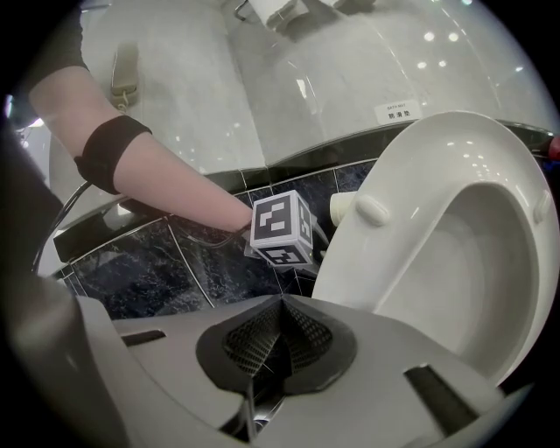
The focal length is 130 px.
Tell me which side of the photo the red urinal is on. The urinal is on the right side, but it is white rather than red.
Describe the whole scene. A fisheye view shows a restroom with a white urinal on the right and dark, veined tiles beside it. An arm with a dark band reaches in from the left toward a cube with black-and-white patterns. Gripper parts fill the bottom of the frame, and a glossy pale surface spreads across the top.
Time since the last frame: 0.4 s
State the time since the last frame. The time since the last frame is 0.4 s.
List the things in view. Urinal, arm with dark band, patterned cube, gripper, dark tiles, small sign
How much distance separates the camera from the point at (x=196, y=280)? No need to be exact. ~27 cm.
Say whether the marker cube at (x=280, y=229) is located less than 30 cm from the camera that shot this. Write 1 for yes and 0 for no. 1
